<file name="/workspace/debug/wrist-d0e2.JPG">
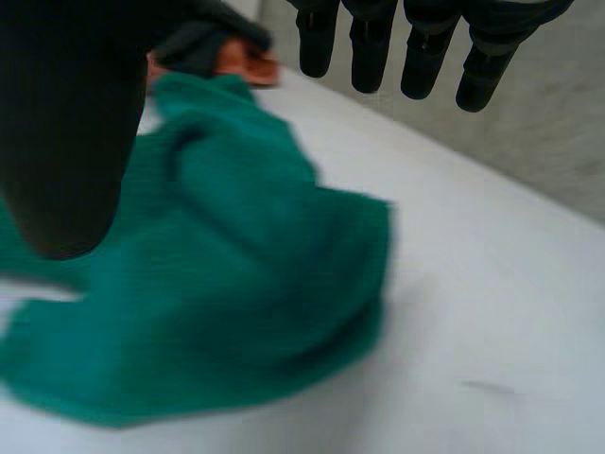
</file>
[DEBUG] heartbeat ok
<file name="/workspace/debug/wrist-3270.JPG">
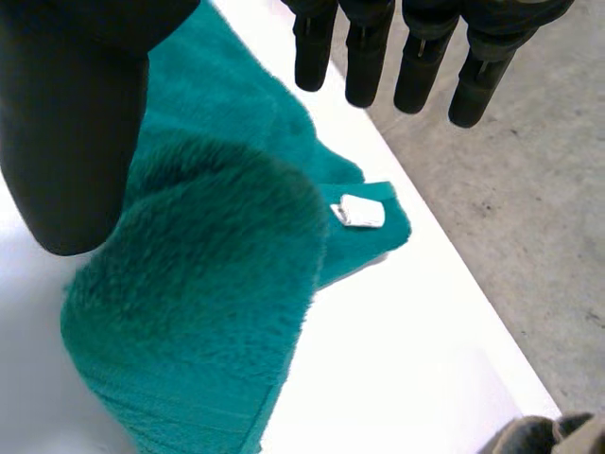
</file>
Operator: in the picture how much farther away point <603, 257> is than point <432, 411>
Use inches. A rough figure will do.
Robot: 9 inches
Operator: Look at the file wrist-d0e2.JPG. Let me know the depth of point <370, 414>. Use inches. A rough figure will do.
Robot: 8 inches
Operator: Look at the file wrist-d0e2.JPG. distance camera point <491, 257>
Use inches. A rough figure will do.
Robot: 15 inches
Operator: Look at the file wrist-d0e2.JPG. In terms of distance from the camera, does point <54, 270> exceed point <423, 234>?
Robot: No
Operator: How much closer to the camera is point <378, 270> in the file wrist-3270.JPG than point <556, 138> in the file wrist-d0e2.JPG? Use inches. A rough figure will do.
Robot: 10 inches
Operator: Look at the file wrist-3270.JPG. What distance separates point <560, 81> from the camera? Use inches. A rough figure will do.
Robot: 21 inches
